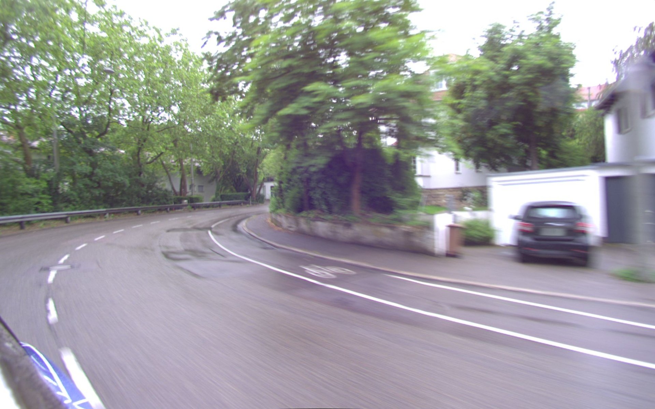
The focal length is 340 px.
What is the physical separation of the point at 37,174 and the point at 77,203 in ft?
11.1

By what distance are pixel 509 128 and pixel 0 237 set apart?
23738 millimetres

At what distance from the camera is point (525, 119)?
18.0m

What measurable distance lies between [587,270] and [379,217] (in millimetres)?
5768

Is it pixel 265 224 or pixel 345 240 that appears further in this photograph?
pixel 265 224

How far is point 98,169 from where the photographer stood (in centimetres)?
2921

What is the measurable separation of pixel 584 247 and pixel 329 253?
6294 mm

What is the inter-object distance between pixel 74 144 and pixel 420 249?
1139 inches

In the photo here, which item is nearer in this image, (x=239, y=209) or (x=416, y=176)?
(x=416, y=176)

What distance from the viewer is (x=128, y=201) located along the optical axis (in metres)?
32.0

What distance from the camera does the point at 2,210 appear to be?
19722mm

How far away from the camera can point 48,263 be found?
8752 mm

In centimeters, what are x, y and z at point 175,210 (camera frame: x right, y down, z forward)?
(-1646, 77, 3812)

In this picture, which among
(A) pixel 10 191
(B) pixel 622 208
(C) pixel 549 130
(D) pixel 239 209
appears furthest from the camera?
(D) pixel 239 209

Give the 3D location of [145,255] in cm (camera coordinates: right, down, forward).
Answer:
(-538, 154, 1038)

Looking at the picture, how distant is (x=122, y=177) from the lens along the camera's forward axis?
29467 mm

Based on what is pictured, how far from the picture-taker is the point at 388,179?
45.2ft

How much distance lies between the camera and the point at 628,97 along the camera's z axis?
6.60 metres

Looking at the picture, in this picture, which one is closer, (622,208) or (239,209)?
(622,208)

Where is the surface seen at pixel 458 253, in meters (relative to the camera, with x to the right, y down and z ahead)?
(3.73, 1.33, 9.36)

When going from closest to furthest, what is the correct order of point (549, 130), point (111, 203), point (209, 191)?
point (549, 130) < point (111, 203) < point (209, 191)

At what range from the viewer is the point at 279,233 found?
15.4 metres

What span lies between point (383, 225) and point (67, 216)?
21.3 meters
